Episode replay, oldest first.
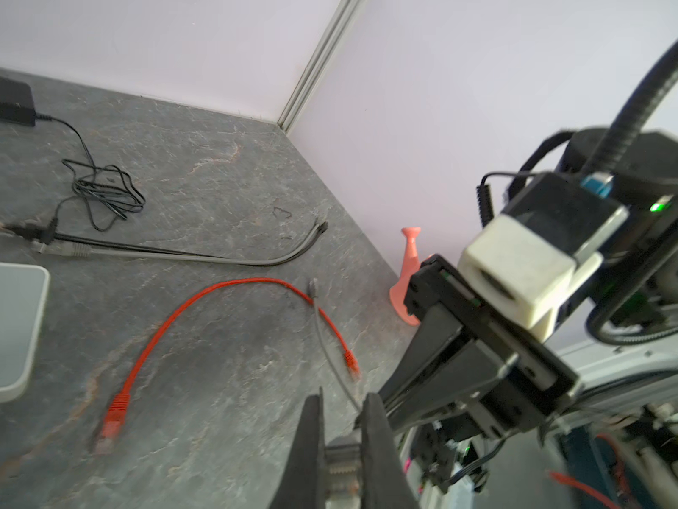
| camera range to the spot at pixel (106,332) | 278 millimeters |
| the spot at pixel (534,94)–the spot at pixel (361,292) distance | 521 millimeters |
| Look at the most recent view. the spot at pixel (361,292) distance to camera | 582 millimeters |
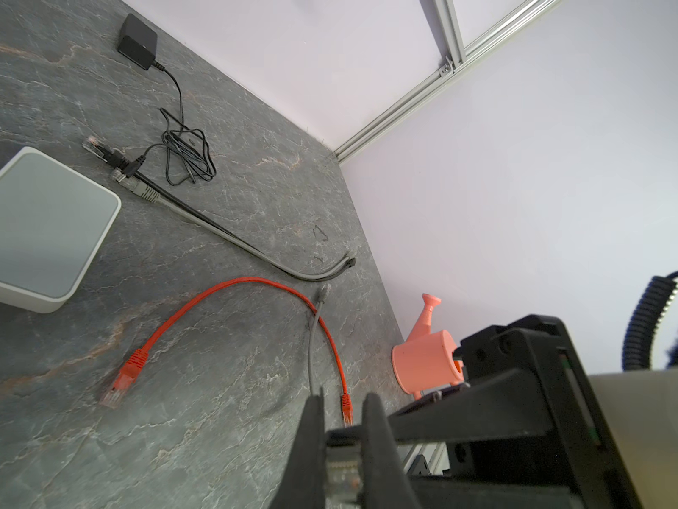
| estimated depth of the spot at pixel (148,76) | 375 millimeters |
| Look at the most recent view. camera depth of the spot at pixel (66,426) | 191 millimeters |
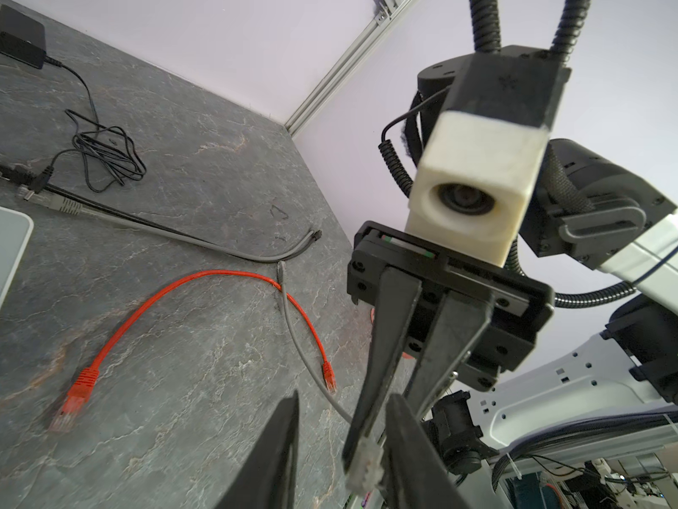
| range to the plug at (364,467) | 106 millimeters |
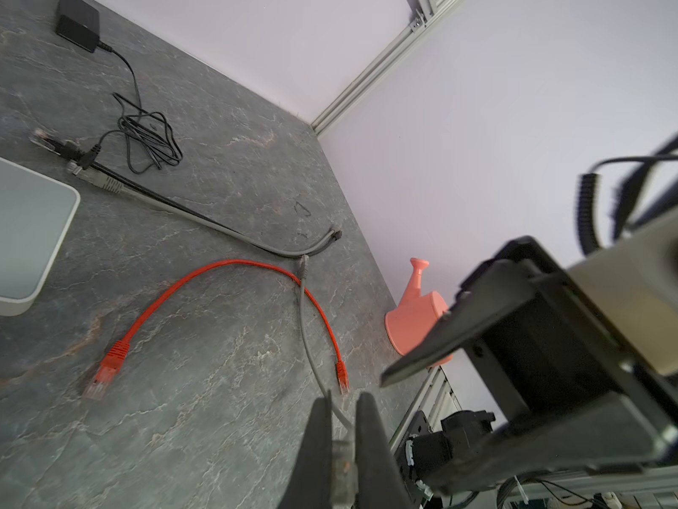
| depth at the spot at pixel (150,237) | 301 millimeters |
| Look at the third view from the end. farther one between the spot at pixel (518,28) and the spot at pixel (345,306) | the spot at pixel (518,28) |
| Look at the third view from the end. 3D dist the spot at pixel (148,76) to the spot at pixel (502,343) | 483 millimeters |
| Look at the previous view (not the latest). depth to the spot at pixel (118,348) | 256 millimeters |
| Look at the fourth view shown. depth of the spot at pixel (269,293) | 402 millimeters |
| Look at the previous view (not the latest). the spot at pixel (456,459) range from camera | 396 millimeters |
